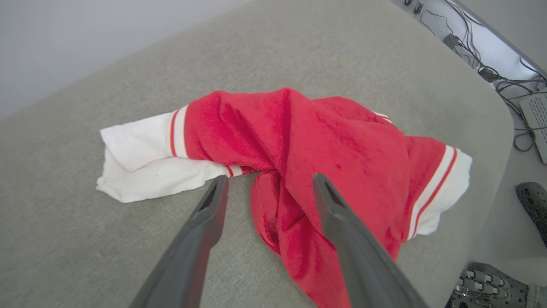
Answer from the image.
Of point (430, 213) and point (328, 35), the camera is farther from point (328, 35).
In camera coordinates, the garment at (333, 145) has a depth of 0.183m.
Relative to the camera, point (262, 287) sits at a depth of 0.185m.
